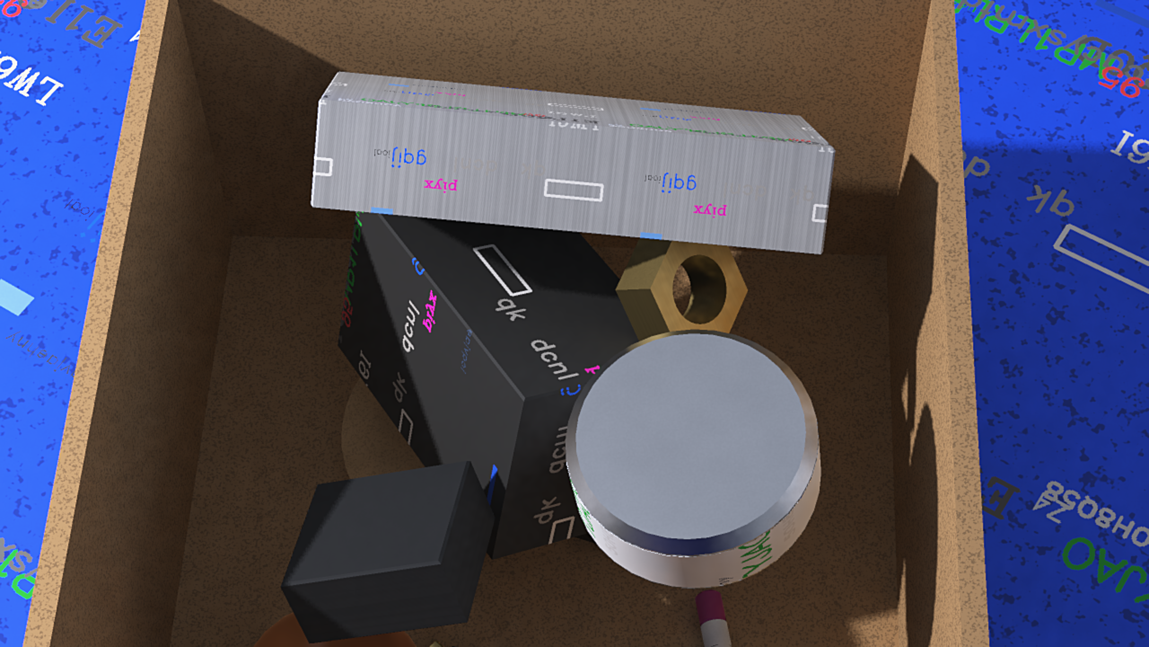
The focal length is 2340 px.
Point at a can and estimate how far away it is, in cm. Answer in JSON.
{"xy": [694, 458], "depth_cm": 77.5}
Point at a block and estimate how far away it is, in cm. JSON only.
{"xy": [390, 553], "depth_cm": 79.3}
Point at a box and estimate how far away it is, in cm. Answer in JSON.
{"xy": [484, 353], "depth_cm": 82.0}
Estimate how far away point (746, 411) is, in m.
0.78
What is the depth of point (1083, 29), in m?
1.08
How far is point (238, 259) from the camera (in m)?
1.01
